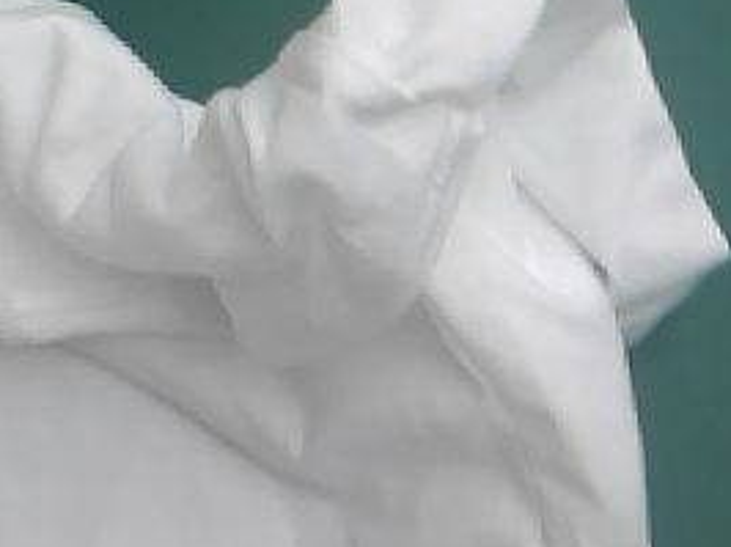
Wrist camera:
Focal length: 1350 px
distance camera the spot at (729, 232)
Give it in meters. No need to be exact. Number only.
0.34
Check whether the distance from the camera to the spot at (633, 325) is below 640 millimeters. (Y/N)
Y
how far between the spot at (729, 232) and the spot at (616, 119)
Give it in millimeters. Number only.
42
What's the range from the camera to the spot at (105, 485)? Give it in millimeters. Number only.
309
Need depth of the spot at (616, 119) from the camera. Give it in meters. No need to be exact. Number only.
0.33
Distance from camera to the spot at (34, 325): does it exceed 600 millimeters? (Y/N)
N
